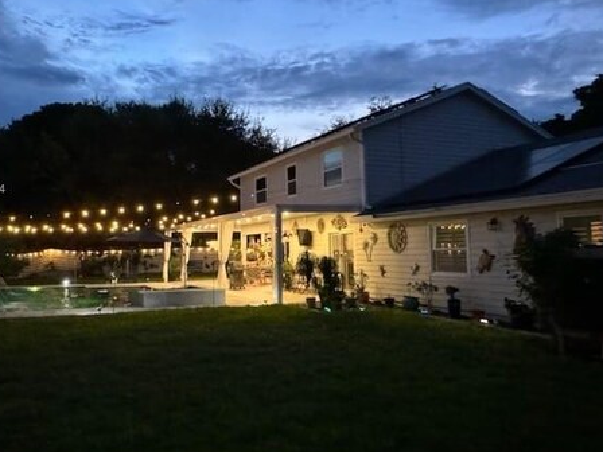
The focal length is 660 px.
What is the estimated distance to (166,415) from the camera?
20.3 feet

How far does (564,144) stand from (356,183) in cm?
534

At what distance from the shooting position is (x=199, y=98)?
43487 millimetres

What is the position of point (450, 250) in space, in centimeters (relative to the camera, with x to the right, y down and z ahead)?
(330, 54, 1494)

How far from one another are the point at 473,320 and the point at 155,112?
30.9m

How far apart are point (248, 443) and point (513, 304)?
27.6ft

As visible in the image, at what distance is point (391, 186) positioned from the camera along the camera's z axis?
18.1 m

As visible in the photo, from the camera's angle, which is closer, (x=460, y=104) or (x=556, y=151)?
(x=556, y=151)

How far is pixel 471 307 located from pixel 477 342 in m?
3.72

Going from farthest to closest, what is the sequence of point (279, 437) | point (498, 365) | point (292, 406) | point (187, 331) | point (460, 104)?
point (460, 104)
point (187, 331)
point (498, 365)
point (292, 406)
point (279, 437)

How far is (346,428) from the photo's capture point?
571 centimetres

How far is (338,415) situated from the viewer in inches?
244

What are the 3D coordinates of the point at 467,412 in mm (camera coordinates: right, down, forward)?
(1536, 1724, 6324)

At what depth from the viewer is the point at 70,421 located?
5958mm

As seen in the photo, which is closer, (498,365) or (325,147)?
(498,365)

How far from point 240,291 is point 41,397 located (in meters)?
15.2

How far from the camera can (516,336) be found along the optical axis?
11.3 m

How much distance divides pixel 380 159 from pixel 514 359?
966 centimetres

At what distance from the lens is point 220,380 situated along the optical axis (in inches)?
307

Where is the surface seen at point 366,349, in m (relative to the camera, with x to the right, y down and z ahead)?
(0.97, 1.83, 10.04)

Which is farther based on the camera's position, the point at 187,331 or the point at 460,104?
the point at 460,104

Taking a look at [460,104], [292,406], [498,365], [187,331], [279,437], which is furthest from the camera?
[460,104]

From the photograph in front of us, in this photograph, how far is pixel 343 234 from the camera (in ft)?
63.8
